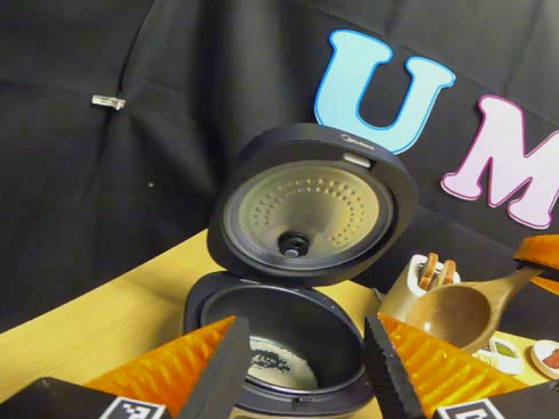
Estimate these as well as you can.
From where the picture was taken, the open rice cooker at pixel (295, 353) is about 50 centimetres away.
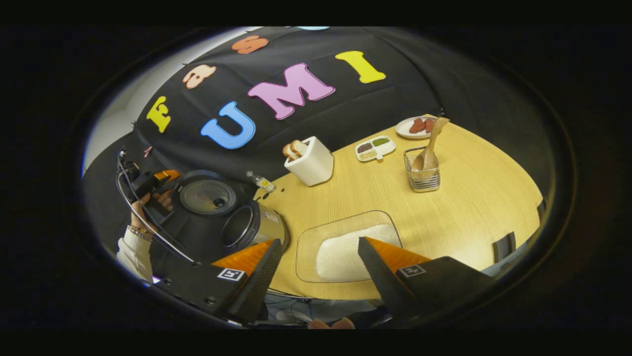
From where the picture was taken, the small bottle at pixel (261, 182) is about 82 centimetres away.
